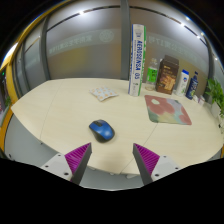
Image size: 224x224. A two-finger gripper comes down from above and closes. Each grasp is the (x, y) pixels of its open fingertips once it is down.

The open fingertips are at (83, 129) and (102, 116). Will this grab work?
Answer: No

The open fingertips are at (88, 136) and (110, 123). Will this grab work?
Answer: Yes

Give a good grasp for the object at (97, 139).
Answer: [[90, 140], [111, 124]]

